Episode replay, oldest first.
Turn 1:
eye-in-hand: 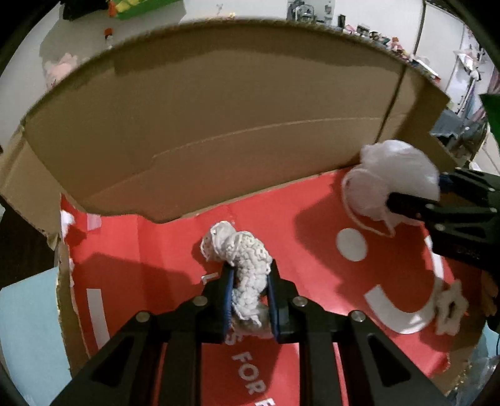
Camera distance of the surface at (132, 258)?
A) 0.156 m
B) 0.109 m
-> B
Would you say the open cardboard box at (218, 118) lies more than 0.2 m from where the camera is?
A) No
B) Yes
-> A
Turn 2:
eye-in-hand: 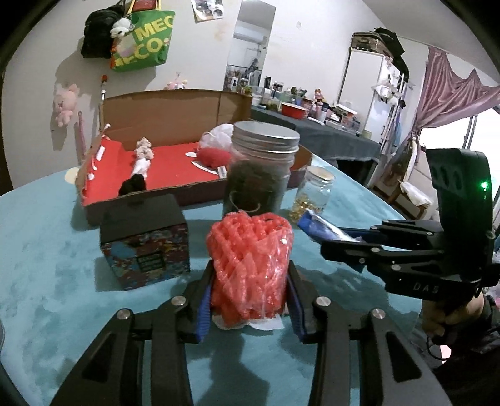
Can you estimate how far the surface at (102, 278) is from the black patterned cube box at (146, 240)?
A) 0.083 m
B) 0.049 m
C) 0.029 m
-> A
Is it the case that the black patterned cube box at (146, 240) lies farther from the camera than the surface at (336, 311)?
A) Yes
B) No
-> A
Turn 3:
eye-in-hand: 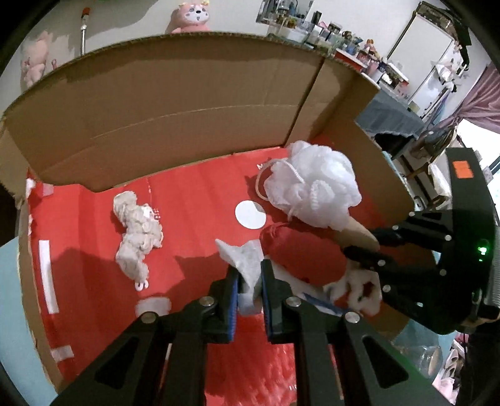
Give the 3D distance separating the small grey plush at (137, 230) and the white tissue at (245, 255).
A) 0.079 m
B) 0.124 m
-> A
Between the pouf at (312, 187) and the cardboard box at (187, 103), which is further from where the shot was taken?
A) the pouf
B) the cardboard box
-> A
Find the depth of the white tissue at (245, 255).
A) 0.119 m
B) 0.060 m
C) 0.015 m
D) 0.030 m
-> A
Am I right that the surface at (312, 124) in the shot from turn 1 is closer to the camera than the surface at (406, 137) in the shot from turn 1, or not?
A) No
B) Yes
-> B
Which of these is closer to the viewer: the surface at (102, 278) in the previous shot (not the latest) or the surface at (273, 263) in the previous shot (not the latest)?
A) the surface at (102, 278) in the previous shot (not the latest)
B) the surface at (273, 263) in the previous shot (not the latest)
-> B
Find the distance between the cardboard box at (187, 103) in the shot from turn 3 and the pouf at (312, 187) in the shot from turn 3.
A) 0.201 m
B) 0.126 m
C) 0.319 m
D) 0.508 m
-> B
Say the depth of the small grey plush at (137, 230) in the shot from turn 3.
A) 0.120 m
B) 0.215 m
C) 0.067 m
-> A
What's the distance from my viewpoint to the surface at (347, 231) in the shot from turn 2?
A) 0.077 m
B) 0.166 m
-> B
